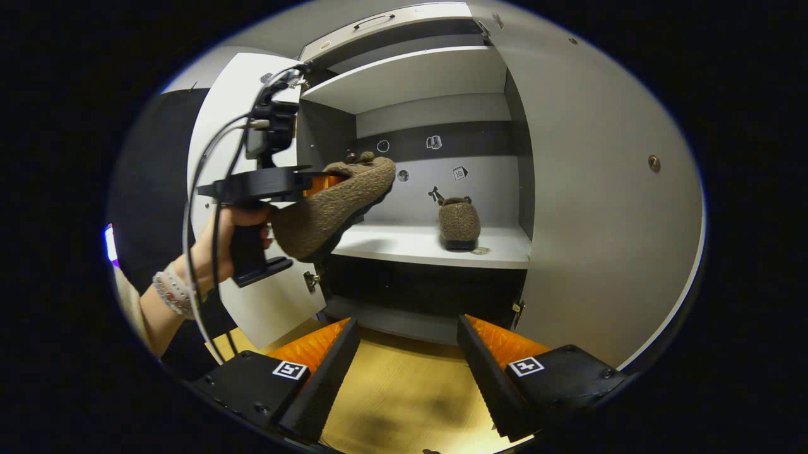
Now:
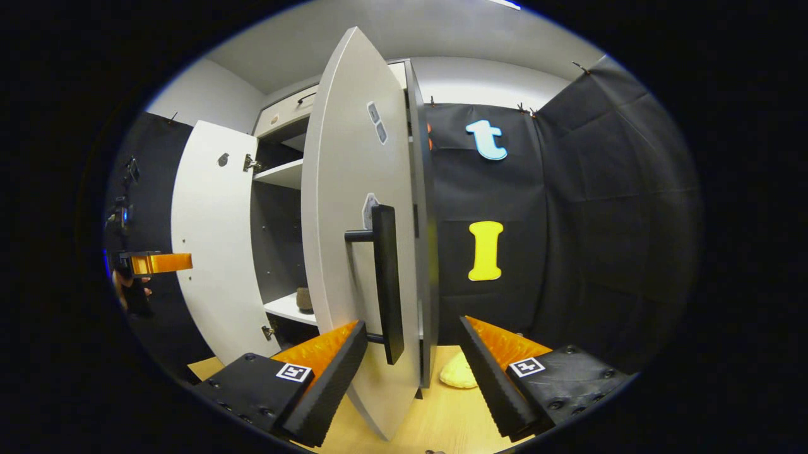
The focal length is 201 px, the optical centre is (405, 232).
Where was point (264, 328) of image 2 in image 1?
[306, 274]
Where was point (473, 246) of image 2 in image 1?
hidden
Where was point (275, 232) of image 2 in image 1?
[327, 156]
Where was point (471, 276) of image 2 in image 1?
hidden
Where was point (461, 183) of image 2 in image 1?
hidden
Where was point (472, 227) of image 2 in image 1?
hidden
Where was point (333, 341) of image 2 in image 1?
on the gripper
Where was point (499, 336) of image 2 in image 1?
on the gripper
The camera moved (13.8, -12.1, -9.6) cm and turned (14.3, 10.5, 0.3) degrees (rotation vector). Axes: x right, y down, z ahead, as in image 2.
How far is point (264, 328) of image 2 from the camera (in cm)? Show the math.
Same point in image 1: (306, 274)
Lens distortion: too large to triangulate
Depth ≈ 44.5 cm
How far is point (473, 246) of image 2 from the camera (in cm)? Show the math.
Same point in image 1: hidden, so can't triangulate
Depth ≈ 90.3 cm
